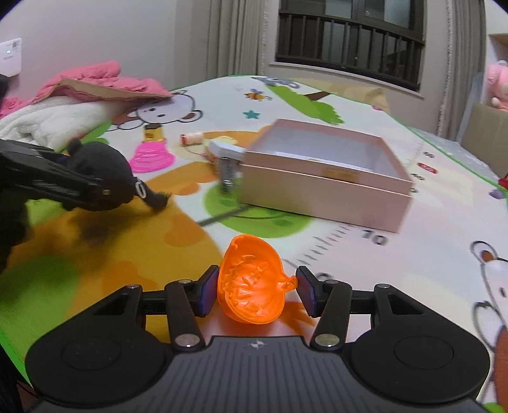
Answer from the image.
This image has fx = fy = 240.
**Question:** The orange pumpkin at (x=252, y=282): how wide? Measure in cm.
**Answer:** 4.1 cm

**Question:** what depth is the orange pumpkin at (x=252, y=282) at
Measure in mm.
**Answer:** 131 mm

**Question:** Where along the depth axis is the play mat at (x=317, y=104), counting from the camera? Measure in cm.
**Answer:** 69.9 cm

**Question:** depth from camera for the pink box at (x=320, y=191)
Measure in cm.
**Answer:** 24.6 cm

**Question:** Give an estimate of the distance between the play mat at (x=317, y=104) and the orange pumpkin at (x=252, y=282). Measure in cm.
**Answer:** 72.2 cm

